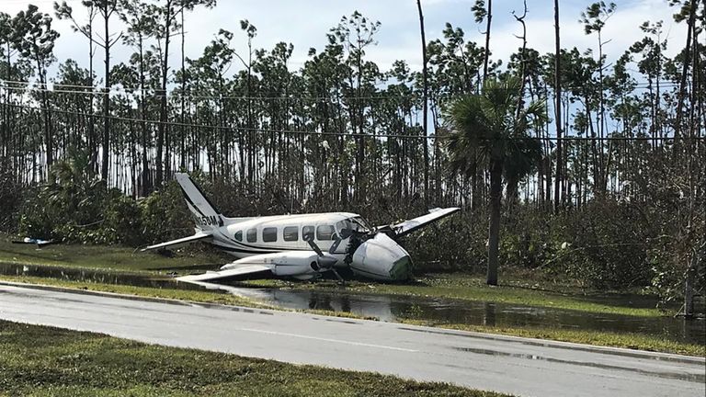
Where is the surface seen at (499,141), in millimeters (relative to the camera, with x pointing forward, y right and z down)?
(26969, 5187, -2000)

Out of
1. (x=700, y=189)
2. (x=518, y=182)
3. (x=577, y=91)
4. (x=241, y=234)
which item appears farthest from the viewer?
(x=577, y=91)

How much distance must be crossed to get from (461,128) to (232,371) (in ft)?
60.5

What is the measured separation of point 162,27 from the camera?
207ft

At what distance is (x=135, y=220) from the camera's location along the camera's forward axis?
43875 mm

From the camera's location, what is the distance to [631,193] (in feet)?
91.6

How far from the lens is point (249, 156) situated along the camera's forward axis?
74438mm

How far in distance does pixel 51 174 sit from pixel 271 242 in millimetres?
24535

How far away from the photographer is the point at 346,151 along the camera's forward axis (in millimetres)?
50938

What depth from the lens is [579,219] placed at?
29.1 meters

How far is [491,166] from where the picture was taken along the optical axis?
89.9 feet

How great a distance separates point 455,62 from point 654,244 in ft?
128

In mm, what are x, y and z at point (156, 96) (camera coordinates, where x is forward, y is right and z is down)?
(73312, -18872, -9856)

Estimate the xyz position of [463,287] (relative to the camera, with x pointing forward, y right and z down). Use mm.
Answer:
(27141, 3943, 3158)

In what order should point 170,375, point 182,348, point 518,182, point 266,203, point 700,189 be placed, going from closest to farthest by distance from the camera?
1. point 170,375
2. point 182,348
3. point 700,189
4. point 518,182
5. point 266,203

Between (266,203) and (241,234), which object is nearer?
(241,234)

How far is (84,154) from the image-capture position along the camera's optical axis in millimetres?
53875

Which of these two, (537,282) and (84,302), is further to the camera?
(537,282)

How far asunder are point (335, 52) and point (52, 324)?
52596 mm

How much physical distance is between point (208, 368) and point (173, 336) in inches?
159

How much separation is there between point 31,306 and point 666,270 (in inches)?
625

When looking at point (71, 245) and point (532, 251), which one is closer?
point (532, 251)

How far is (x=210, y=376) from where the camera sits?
9992 millimetres
